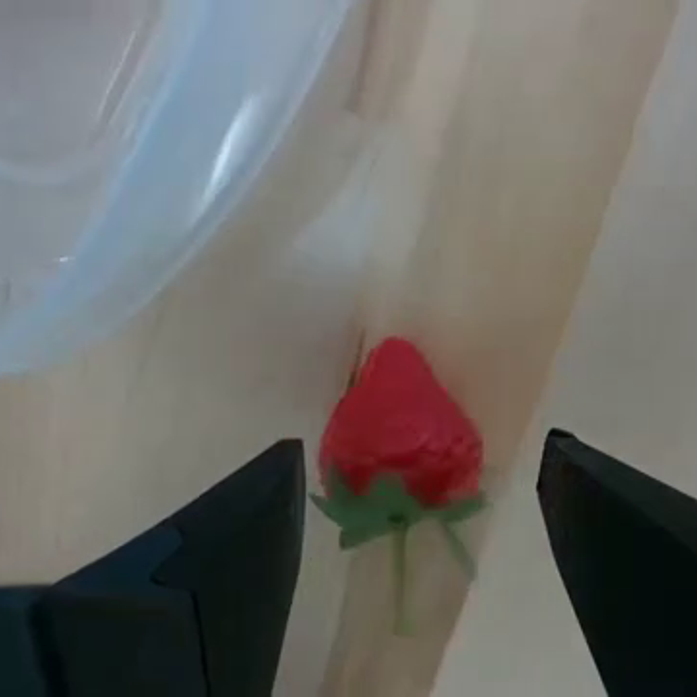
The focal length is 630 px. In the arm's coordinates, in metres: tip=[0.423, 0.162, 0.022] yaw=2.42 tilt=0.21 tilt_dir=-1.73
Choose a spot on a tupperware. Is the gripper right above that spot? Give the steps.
Tupperware: pixel (26, 175)
Going straight down, the gripper lands at: (418, 461)
Offset right in the picture ≈ -0.080 m
Offset up in the picture ≈ 0.052 m
Picture right, in the arm's axes = (cos(yaw), sin(yaw)) = (cos(2.42), sin(2.42)) = (-0.751, 0.661)
Picture up, in the arm's axes = (-sin(yaw), cos(yaw)) = (-0.661, -0.751)
Move = offset right × picture right + offset up × picture up = -0.080 × (-0.751, 0.661) + 0.052 × (-0.661, -0.751) = (0.026, -0.092) m
Target = tip + move = (0.423, 0.162) + (0.026, -0.092) = (0.449, 0.070) m
Length of the move = √(0.026² + (-0.092)²) = 0.096 m
Lined up (within 0.02 m)? 0.096 ≥ 0.02, so no
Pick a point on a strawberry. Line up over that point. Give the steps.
Strawberry: pixel (399, 444)
Going straight down, the gripper lands at: (418, 461)
Offset right in the picture ≈ -0.004 m
Offset up in the picture ≈ 0.003 m
Picture right, in the arm's axes = (cos(yaw), sin(yaw)) = (cos(2.42), sin(2.42)) = (-0.751, 0.661)
Picture up, in the arm's axes = (-sin(yaw), cos(yaw)) = (-0.661, -0.751)
Move = offset right × picture right + offset up × picture up = -0.004 × (-0.751, 0.661) + 0.003 × (-0.661, -0.751) = (0.001, -0.005) m
Target = tip + move = (0.423, 0.162) + (0.001, -0.005) = (0.424, 0.157) m
Length of the move = √(0.001² + (-0.005)²) = 0.005 m
Lined up to begin with (within 0.02 m)? 0.005 < 0.02, so yes
